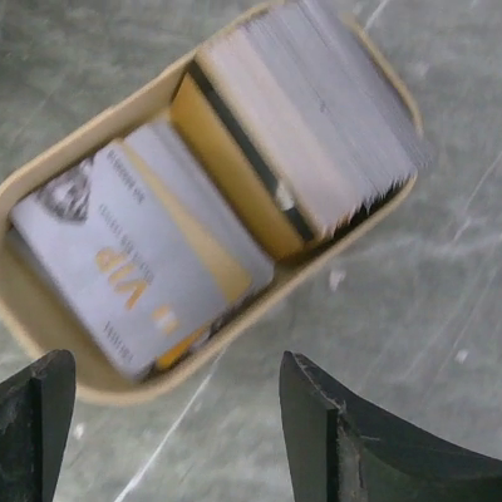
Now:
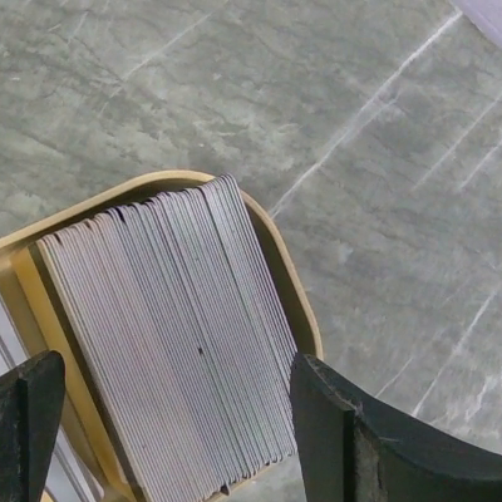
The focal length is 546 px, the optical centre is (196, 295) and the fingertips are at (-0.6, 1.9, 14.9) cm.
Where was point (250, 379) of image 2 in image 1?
[363, 120]
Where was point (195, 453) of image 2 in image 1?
[336, 179]
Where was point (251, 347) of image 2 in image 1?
[358, 98]
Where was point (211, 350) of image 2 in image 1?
[329, 105]
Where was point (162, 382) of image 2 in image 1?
[300, 132]
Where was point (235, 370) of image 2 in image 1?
[350, 115]
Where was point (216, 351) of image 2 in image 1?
[333, 104]
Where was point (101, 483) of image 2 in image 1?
[268, 253]
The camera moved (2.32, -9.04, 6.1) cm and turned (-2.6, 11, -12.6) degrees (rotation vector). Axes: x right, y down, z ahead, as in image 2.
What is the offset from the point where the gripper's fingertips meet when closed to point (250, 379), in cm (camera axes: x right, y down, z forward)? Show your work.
In image 1: (363, 120)
Lens distortion: small
Corrected for the turn = (363, 120) rotated by (2.6, -11, 12.6) degrees = (291, 129)
Shift in y = 129 - 379 = -250 px
Pixels from centre = 129 - 295 = -166 px
Depth = (focal length * move down - pixels from centre * move ahead) / shift = (546 * (-9.04) - (-166) * 6.1) / (-250) = (-4935.84 - (-1012.6)) / (-250) = -3923.24 / (-250) = 15.7 cm
Right of the camera = (x - centre x) * depth / focal length = (250 - 196) * 15.7 / 546 = 1.6 cm
Down from the camera = (y - centre y) * depth / focal length = (379 - 295) * 15.7 / 546 = 2.4 cm
Offset = (right, down, depth) - fingertips = (1.6, 2.4, 15.7) - (-0.6, 1.9, 14.9) = (2.2, 0.5, 0.8) cm
Would the fingertips close on that exact spot? maybe
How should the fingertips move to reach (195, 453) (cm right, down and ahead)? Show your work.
In image 1: (336, 179)
Lens distortion: small
Corrected for the turn = (336, 179) rotated by (2.6, -11, 12.6) degrees = (254, 179)
Shift in y = 179 - 453 = -274 px
Pixels from centre = 179 - 295 = -116 px
Depth = (focal length * move down - pixels from centre * move ahead) / shift = (546 * (-9.04) - (-116) * 6.1) / (-274) = (-4935.84 - (-707.6)) / (-274) = -4228.24 / (-274) = 15.4 cm
Right of the camera = (x - centre x) * depth / focal length = (195 - 196) * 15.4 / 546 = 0.0 cm
Down from the camera = (y - centre y) * depth / focal length = (453 - 295) * 15.4 / 546 = 4.5 cm
Offset = (right, down, depth) - fingertips = (0.0, 4.5, 15.4) - (-0.6, 1.9, 14.9) = (0.6, 2.6, 0.5) cm
Would the fingertips close on that exact spot? no
